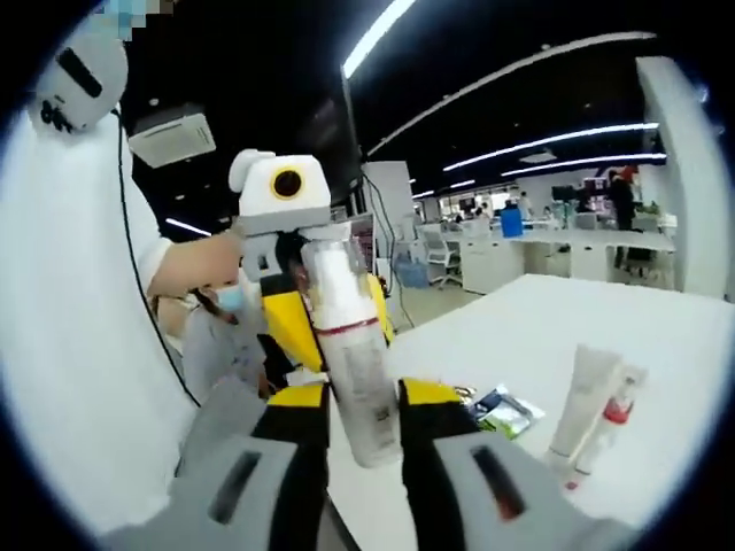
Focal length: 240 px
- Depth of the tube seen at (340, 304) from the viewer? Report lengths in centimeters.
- Somewhere near 9.9 centimeters.
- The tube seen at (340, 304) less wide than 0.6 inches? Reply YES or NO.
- NO
